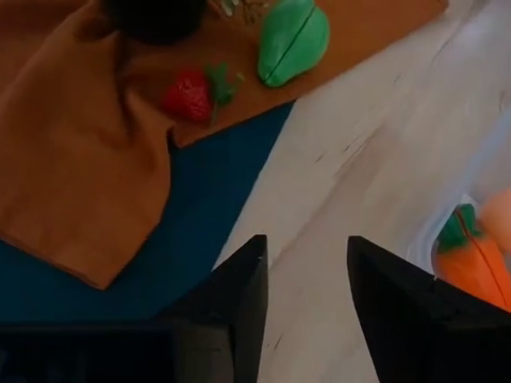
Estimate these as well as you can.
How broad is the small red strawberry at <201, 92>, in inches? My estimate is 1.3in.
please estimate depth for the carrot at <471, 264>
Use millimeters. Somewhere near 218mm.
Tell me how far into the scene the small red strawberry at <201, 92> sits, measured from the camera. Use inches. Maybe 8.2in.
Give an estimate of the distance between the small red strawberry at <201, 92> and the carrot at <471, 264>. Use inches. Around 7.9in, point to point.
